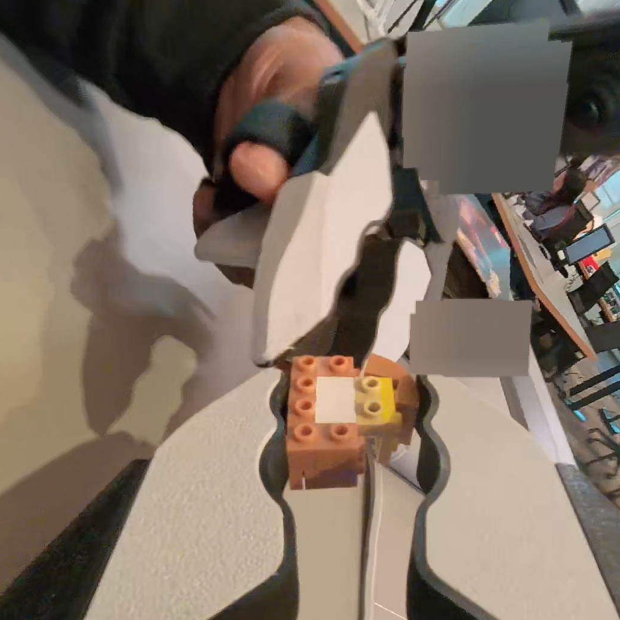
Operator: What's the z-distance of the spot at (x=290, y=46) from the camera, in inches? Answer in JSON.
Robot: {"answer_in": 9.0}
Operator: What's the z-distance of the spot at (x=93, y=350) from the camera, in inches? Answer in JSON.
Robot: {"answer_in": 8.3}
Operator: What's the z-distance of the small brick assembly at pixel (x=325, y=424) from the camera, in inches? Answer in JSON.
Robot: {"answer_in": 4.3}
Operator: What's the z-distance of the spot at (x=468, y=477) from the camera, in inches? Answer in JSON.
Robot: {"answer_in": 3.3}
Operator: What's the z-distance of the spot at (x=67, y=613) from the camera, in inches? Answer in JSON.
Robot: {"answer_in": 2.4}
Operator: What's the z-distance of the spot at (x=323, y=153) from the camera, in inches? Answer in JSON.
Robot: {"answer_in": 6.0}
